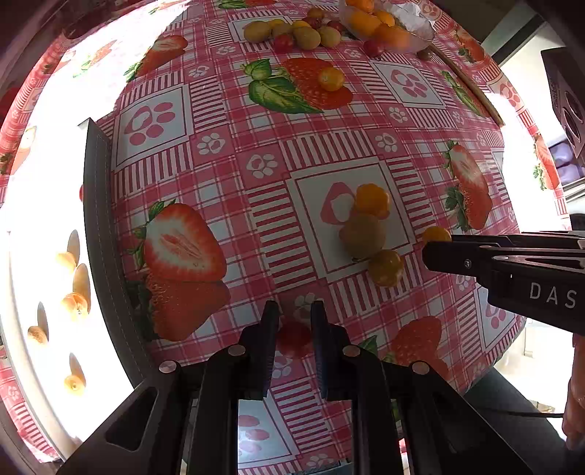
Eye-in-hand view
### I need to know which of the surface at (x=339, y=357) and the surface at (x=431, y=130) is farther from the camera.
Looks like the surface at (x=431, y=130).

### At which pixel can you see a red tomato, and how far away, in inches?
(x=293, y=338), 5.0 inches

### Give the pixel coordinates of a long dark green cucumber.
No long dark green cucumber in view, so I can't say.

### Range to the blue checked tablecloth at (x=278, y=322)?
I can't answer that: there isn't a blue checked tablecloth in the photo.

